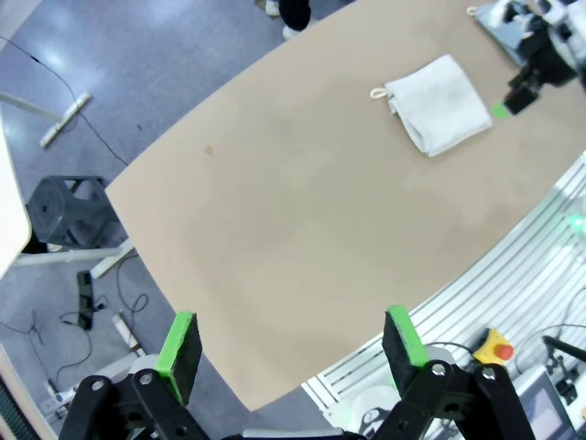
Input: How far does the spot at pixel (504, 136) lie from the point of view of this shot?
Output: 0.585 meters.
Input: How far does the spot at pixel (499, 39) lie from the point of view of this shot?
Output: 0.572 meters.
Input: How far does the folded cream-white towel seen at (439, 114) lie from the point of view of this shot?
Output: 0.604 meters.
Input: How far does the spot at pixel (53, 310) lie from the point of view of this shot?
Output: 1.733 meters.
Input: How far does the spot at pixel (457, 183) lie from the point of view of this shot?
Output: 0.597 meters.
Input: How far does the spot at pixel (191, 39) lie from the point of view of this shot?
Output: 1.641 meters.
